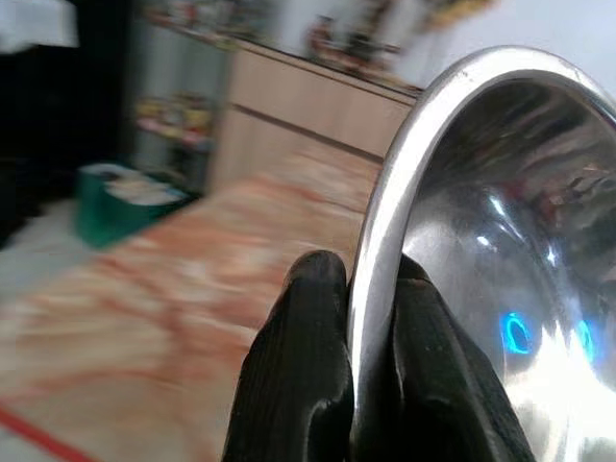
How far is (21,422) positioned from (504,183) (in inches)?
11.54

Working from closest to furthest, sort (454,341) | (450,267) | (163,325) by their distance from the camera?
(454,341) < (450,267) < (163,325)

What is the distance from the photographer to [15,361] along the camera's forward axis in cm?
28.9

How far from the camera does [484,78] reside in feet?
0.30

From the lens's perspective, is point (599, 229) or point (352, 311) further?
point (599, 229)

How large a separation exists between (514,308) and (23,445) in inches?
10.73

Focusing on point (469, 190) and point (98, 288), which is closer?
point (469, 190)

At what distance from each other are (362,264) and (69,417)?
271mm

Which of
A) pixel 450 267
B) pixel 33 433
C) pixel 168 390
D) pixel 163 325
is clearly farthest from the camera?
pixel 163 325

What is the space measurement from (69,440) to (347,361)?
264 millimetres

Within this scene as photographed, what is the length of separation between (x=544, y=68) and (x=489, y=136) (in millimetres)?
23

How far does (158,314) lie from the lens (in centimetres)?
37.0

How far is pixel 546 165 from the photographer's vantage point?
0.14 m

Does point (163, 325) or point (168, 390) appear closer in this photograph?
point (168, 390)

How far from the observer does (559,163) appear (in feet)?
0.47

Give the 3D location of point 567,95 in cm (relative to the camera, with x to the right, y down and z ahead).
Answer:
(7.3, -3.8, 11.7)

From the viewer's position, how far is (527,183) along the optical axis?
14.6 cm

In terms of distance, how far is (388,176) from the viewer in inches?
3.03

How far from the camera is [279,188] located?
77.8 cm

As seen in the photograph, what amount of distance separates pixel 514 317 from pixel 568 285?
30 mm

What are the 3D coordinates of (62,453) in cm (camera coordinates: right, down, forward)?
(-14.2, 12.8, 24.6)

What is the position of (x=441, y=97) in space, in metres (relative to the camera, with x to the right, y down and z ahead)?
(0.027, -0.027, 0.085)

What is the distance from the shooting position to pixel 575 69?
0.12 metres
